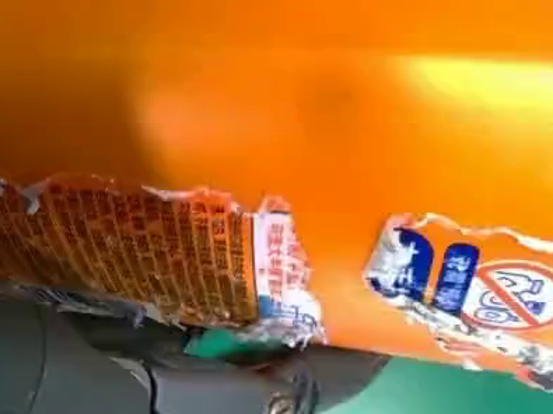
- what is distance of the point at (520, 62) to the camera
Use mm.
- 93 millimetres.
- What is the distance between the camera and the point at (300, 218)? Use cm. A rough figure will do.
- 11 centimetres.
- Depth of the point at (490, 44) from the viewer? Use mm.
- 94 millimetres.
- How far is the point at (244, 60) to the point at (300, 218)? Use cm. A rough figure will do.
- 3 centimetres.
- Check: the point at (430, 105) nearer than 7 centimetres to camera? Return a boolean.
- False
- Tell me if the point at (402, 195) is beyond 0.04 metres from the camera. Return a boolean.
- True
